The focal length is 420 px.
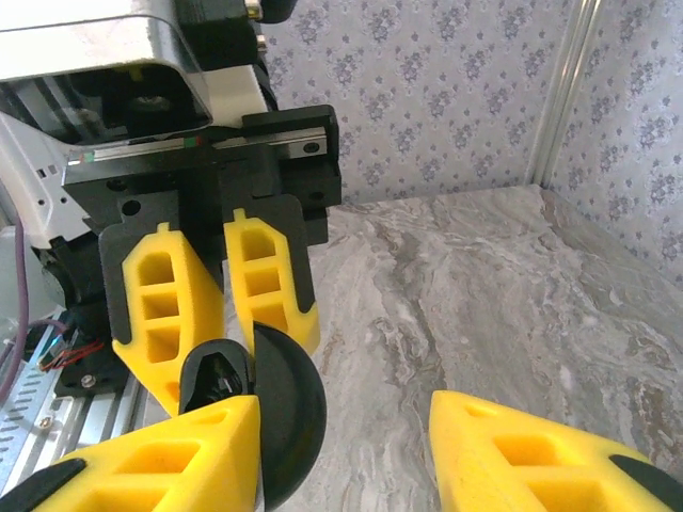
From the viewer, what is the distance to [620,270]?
2.016ft

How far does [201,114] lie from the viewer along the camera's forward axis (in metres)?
0.12

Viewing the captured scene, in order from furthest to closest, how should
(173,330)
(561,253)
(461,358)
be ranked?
(561,253)
(461,358)
(173,330)

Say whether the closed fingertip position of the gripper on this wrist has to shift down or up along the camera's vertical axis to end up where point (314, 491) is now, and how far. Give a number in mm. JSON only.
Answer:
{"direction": "down", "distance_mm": 170}

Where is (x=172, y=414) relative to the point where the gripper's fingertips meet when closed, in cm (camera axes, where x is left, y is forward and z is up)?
(5.3, 3.3, -1.3)

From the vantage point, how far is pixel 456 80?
29.11 inches

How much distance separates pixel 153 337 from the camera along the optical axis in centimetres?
12.9

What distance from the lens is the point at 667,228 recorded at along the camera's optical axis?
0.61m

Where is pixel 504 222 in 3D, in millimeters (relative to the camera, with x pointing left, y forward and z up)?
(-282, 726, 60)

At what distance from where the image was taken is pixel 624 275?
605 mm

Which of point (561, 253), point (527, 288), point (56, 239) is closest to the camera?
point (56, 239)

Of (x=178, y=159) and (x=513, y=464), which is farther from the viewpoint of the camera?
(x=178, y=159)

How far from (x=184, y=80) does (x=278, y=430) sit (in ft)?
0.28

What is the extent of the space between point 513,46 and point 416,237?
0.38 meters

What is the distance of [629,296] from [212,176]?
0.62 metres

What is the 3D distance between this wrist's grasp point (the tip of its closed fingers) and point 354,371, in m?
0.39

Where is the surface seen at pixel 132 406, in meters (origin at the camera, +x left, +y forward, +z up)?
(0.220, 0.432, -0.158)

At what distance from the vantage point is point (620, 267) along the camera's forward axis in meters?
0.62

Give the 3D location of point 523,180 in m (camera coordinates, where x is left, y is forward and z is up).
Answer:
(-0.388, 0.892, 0.163)

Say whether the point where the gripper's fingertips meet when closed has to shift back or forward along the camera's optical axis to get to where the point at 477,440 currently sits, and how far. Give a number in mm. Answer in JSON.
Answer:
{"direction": "back", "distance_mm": 25}

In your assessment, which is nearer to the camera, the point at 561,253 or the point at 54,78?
the point at 54,78

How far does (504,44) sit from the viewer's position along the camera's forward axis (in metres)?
0.72

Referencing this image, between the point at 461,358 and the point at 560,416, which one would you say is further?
the point at 461,358

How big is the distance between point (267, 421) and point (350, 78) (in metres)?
0.70

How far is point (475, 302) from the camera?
55.9 centimetres

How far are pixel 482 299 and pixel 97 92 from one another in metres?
0.54

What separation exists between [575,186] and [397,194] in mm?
341
